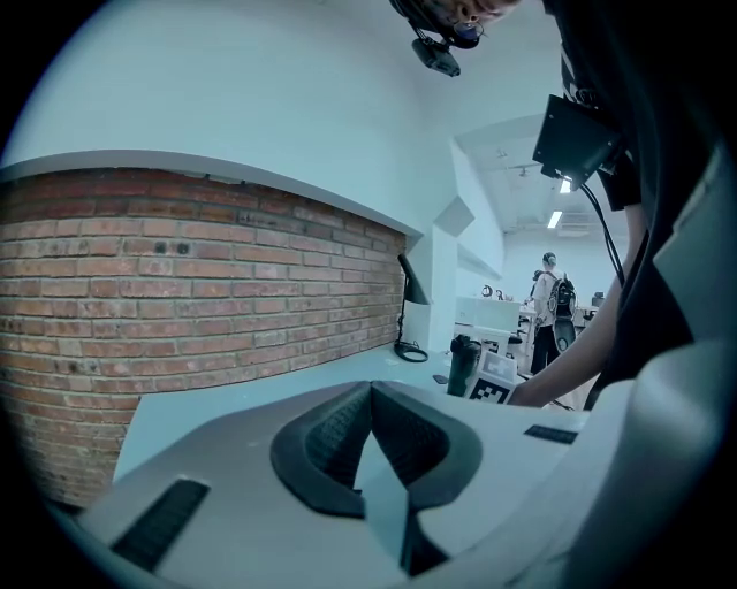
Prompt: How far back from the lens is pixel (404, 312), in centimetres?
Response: 108.0

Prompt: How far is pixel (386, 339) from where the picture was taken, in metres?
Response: 1.009

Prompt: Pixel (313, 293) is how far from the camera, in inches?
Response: 26.3

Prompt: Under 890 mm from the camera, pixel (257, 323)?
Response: Yes.

